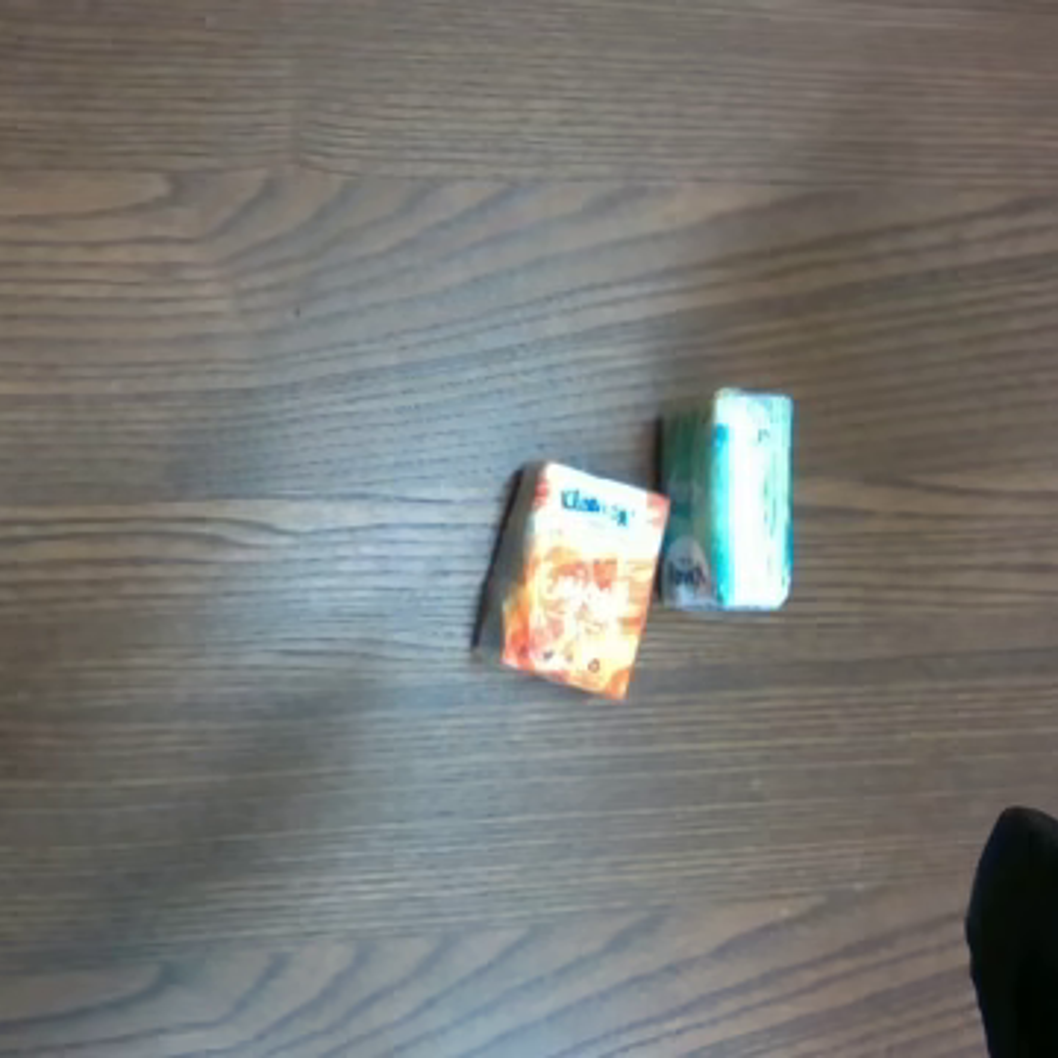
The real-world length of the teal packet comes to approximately 2.9 in.
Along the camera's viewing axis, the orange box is 13.2 in out.
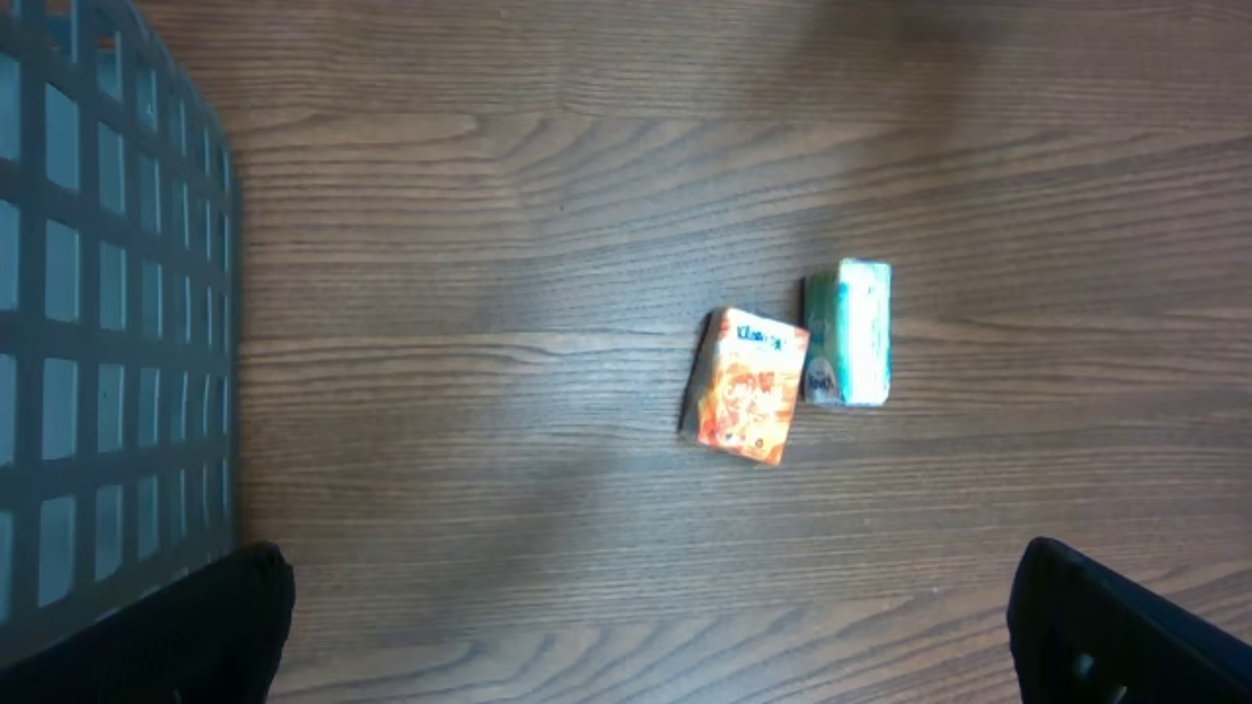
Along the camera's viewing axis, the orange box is 13.2 in out.
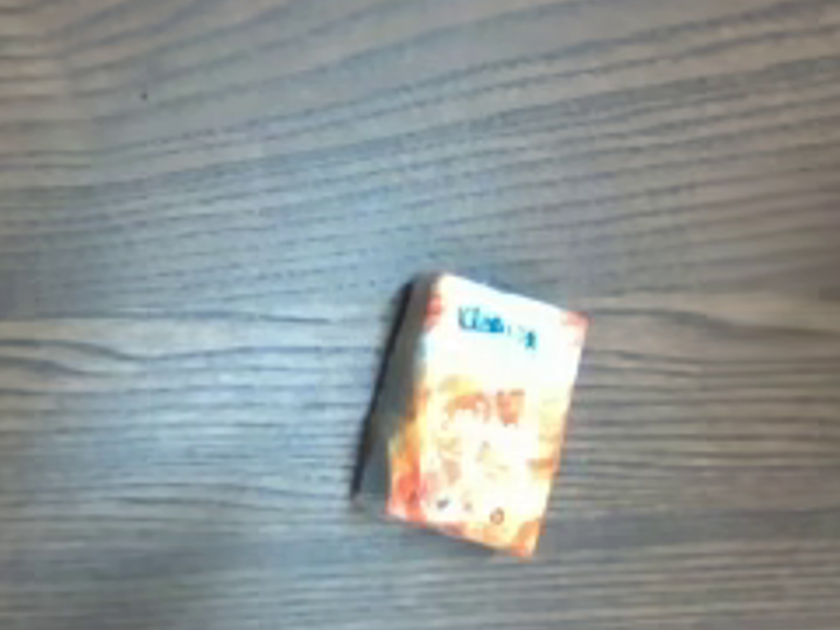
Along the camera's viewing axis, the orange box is 13.2 in out.
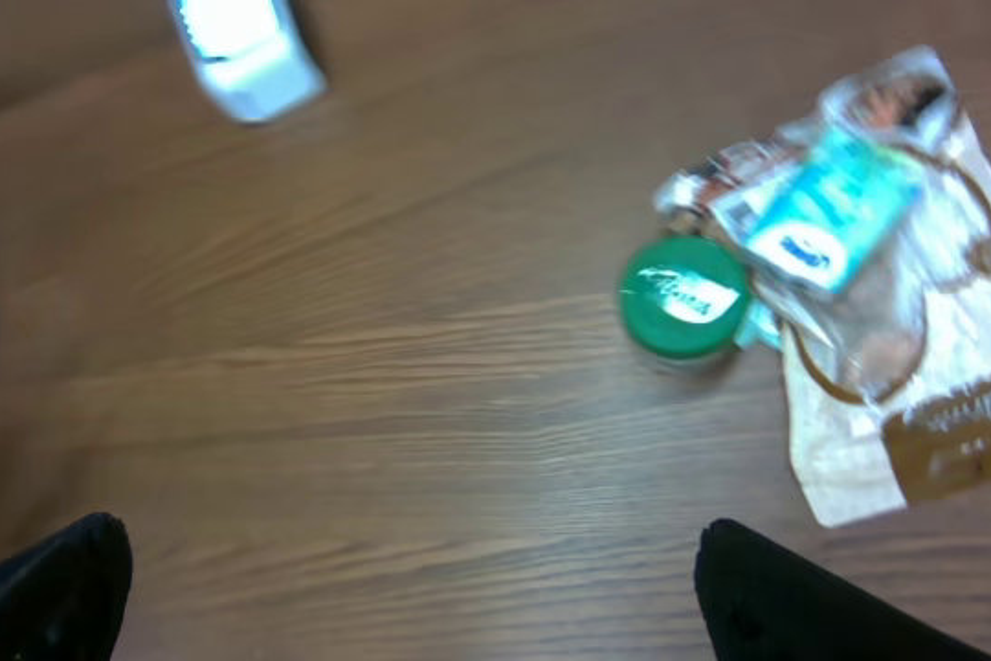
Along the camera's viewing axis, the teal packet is 11.4 in out.
